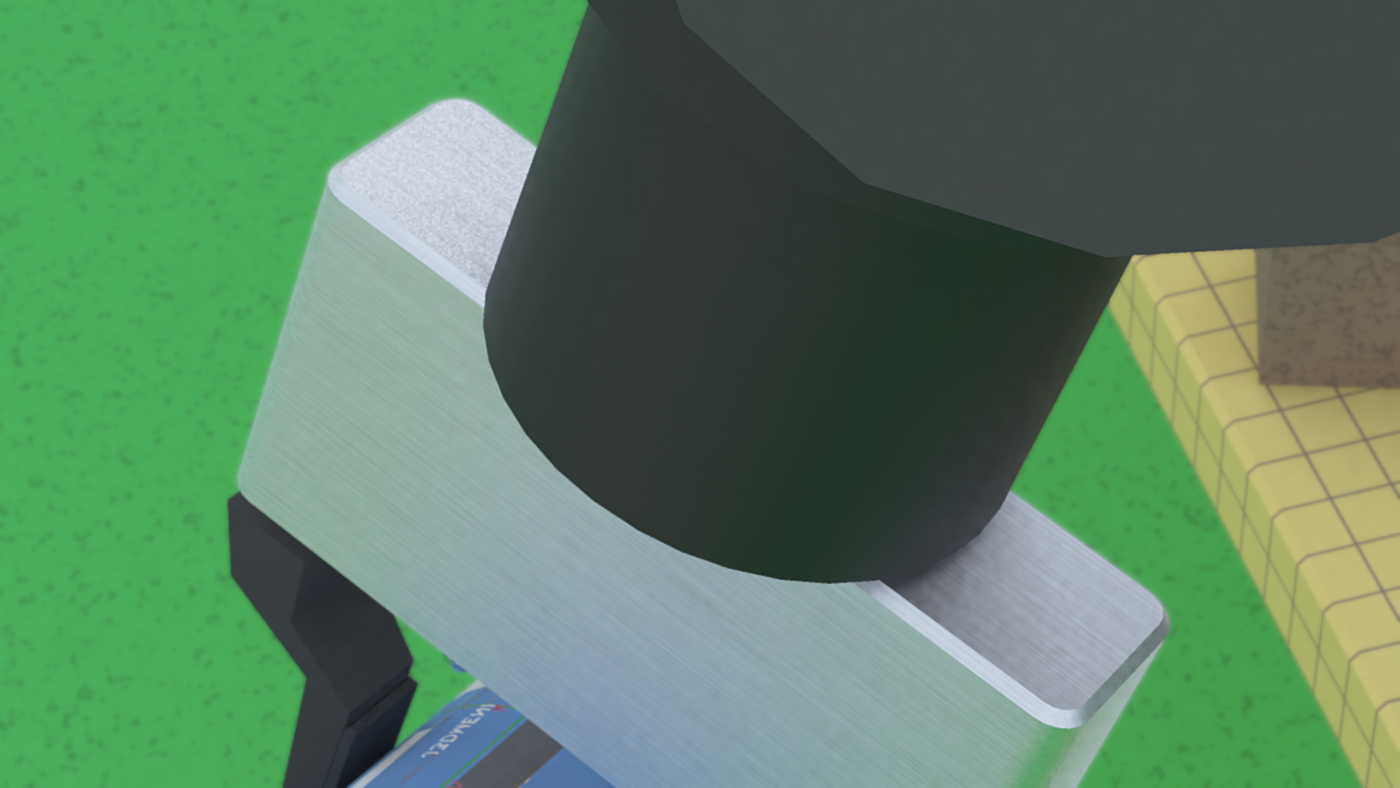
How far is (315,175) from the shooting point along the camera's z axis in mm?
1999

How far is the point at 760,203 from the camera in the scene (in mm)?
348

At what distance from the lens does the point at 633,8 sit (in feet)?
1.105

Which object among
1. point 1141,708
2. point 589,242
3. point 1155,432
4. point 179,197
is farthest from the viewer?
point 179,197

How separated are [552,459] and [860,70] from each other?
0.320ft

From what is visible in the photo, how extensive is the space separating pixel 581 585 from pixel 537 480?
1.4 centimetres

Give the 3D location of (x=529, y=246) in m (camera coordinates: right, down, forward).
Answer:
(-0.019, -0.016, 0.380)

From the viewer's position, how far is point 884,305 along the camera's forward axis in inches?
13.88

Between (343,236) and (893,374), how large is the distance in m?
0.084

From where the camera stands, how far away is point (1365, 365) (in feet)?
2.456

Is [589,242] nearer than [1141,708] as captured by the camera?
Yes

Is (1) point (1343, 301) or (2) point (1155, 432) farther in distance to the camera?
(2) point (1155, 432)

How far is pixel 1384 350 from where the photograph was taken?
2.444 feet

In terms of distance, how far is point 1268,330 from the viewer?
744mm

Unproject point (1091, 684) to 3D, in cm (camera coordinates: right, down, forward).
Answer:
(4.4, 3.3, 38.8)

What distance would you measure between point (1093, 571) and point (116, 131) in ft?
5.540

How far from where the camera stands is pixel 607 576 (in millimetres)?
413

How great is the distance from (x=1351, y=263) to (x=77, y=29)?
4.868 ft

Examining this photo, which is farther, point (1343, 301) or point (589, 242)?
point (1343, 301)

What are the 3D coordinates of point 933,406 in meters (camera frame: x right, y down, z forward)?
(0.025, 0.001, 0.365)

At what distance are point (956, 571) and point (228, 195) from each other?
1629mm

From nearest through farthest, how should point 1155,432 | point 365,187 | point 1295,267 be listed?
point 365,187, point 1295,267, point 1155,432

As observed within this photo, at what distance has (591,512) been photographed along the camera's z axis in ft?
1.344
